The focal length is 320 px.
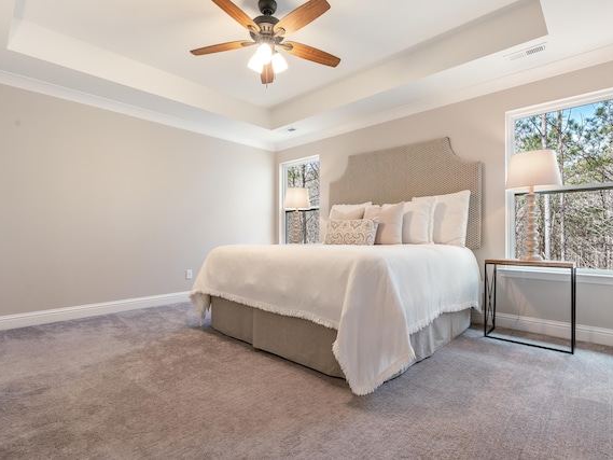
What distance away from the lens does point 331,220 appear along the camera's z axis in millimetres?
3605

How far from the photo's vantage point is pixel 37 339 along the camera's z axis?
8.96 feet

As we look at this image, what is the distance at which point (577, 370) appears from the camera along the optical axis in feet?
6.96

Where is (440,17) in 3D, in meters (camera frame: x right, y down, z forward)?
(1.12, -1.78, 2.71)

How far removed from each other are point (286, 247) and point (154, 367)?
1.24 metres

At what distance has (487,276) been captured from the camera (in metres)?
3.26

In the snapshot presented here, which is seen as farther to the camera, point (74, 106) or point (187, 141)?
point (187, 141)

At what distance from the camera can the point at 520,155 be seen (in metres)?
2.71

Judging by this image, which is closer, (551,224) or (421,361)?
(421,361)

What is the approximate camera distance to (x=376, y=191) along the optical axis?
13.4ft

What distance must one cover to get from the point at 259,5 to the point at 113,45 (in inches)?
64.8

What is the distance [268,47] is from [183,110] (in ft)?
6.34

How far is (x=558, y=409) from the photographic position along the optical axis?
1628mm

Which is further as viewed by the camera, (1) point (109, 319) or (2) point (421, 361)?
(1) point (109, 319)

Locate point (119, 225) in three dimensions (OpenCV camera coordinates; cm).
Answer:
(-222, -5, 381)

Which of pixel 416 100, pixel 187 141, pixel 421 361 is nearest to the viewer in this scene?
pixel 421 361

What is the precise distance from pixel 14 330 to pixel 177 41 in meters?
3.12

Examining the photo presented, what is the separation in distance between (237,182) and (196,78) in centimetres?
166

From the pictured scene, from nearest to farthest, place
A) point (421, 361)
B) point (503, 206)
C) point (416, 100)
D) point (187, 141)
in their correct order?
point (421, 361) → point (503, 206) → point (416, 100) → point (187, 141)

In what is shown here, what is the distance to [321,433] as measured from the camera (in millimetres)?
1429

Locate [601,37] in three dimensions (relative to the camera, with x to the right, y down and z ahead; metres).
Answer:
(2.29, -1.49, 2.51)

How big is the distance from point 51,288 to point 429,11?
14.4 feet

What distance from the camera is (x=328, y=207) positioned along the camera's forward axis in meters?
4.76
